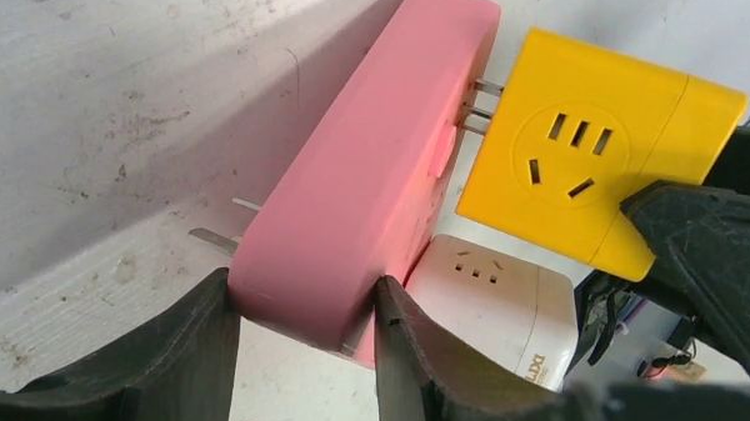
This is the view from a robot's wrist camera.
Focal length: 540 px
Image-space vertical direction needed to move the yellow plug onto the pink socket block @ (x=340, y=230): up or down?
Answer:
down
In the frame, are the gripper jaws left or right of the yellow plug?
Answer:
left
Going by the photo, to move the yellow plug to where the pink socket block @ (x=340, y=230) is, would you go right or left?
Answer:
left
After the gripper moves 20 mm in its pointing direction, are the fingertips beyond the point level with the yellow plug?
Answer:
No
